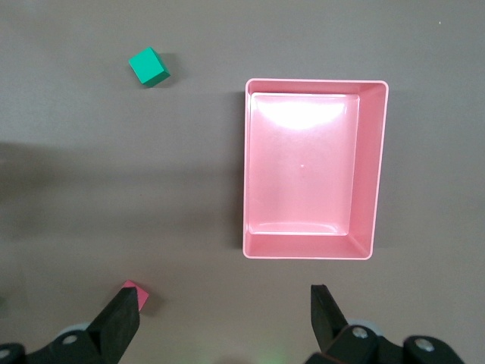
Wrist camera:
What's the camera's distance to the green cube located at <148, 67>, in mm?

I'd say 536 mm.

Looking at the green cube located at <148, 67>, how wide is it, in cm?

Close to 5.5 cm.

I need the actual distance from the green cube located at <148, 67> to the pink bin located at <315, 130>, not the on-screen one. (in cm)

Best guess: 34.3 cm.

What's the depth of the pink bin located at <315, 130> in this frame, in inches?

Roughly 23.5 in.

